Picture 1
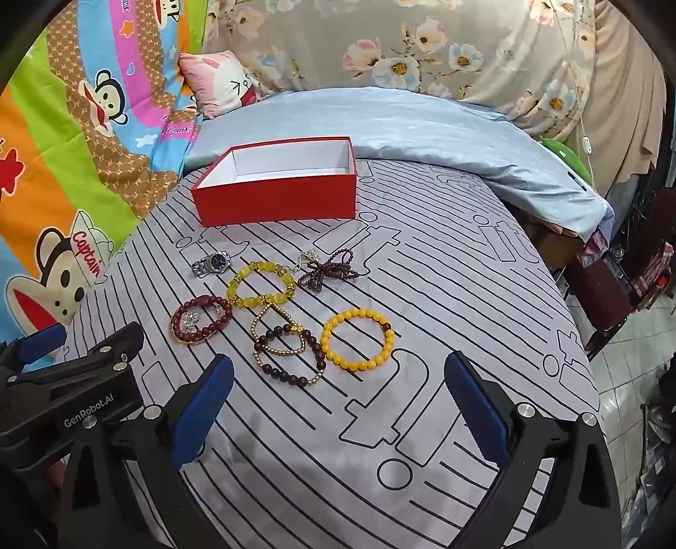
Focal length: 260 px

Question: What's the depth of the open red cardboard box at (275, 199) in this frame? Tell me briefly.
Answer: 324 millimetres or so.

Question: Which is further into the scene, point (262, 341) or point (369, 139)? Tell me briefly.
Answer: Point (369, 139).

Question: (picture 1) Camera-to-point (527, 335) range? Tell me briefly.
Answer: The depth is 220 millimetres.

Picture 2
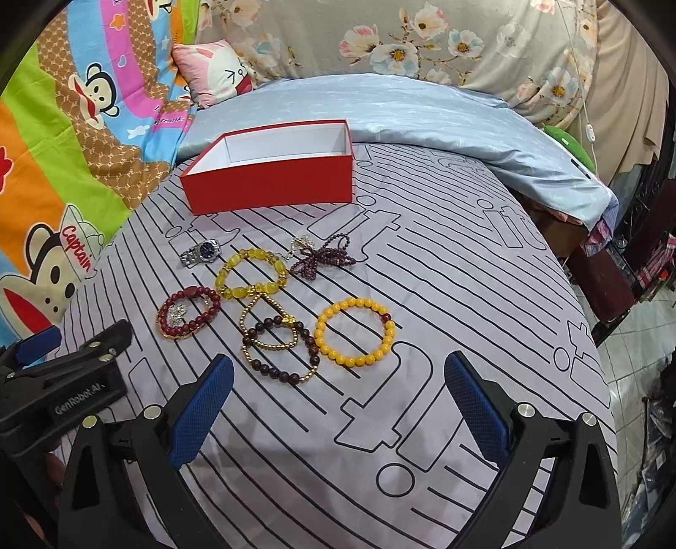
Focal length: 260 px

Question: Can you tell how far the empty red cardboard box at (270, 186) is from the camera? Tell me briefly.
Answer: Roughly 302 millimetres from the viewpoint.

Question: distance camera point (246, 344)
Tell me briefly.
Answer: Approximately 203 millimetres.

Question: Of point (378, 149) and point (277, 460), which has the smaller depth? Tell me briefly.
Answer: It looks like point (277, 460) is nearer.

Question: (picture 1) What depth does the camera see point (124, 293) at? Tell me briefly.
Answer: About 264 millimetres from the camera.

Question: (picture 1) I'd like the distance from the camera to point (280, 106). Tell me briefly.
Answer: The depth is 820 millimetres.

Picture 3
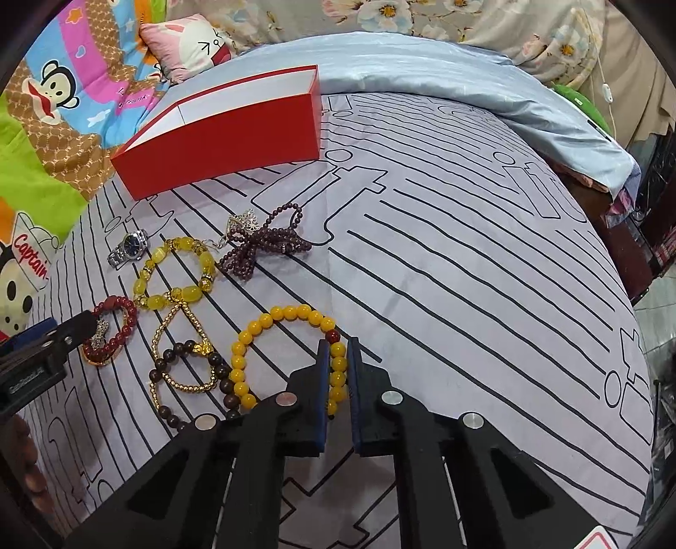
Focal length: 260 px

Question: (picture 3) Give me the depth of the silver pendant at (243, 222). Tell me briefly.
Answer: The depth is 183 millimetres.

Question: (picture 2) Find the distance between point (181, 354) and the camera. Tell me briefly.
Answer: Roughly 196 millimetres.

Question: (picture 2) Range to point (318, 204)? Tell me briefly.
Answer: Looks like 326 millimetres.

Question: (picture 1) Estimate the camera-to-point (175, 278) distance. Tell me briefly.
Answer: 283 millimetres, roughly.

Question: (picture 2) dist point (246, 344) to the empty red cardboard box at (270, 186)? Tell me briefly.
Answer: I'd say 198 millimetres.

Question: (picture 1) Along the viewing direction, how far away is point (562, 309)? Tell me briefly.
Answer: Point (562, 309) sits about 238 millimetres away.

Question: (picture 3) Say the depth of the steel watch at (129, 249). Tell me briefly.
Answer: I'd estimate 174 millimetres.

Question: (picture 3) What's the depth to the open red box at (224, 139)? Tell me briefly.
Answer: Roughly 192 millimetres from the viewpoint.

